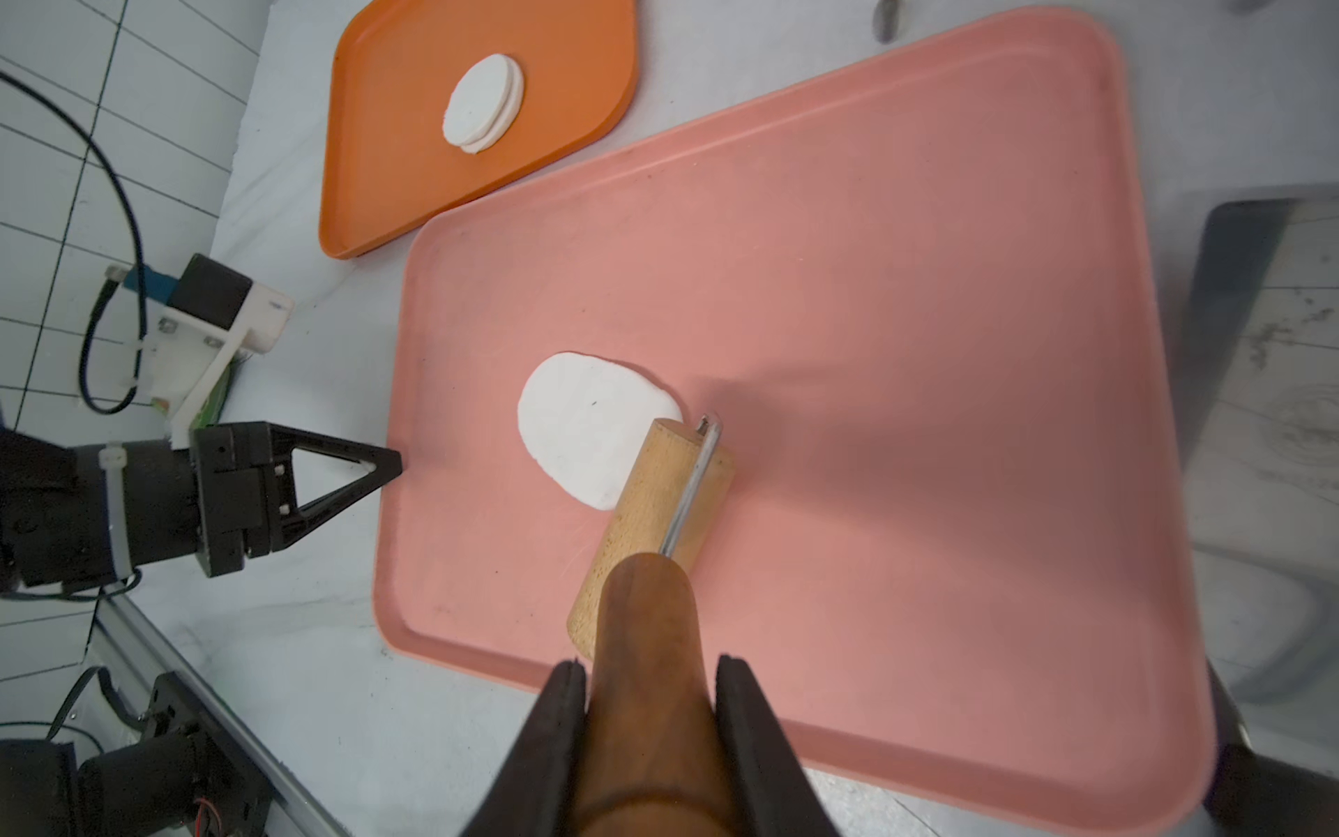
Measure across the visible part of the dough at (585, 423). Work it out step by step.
Physical span ≈ 7.1 cm
Opposite edges: (547, 473), (628, 369)
Apparent span = √((628 - 547)² + (473 - 369)²) = 132 px
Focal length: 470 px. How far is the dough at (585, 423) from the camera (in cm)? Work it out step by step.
Depth = focal length · physical span / apparent span = 470 · 7.1 / 132 = 25.3 cm
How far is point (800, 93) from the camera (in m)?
0.23
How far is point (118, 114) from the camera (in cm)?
48.3
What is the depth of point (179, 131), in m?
0.52
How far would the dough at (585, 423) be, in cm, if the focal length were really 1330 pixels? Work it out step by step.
Depth = focal length · physical span / apparent span = 1330 · 7.1 / 132 = 71.5 cm
